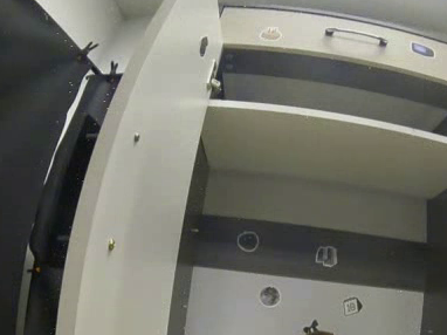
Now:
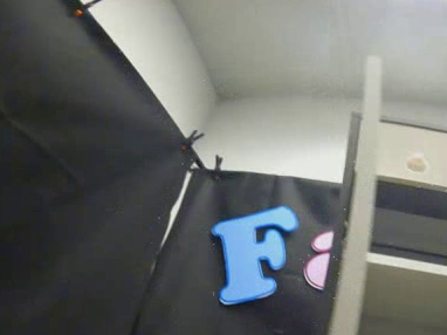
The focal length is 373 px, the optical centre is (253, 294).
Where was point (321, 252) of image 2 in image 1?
hidden
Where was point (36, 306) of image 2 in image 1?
out of view
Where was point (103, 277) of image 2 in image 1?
[4, 178]
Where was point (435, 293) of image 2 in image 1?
[293, 141]
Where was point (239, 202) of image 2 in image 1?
hidden
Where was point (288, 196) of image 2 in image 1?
hidden
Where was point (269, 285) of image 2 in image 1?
hidden
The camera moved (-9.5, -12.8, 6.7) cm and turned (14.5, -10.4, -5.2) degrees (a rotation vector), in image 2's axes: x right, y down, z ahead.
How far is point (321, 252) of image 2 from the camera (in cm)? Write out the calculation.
Same point in image 1: hidden, so can't triangulate
Depth by eye ≈ 103.2 cm
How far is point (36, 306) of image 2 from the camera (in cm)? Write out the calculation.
Same point in image 1: out of view, so can't triangulate
Depth by eye ≈ 70.6 cm
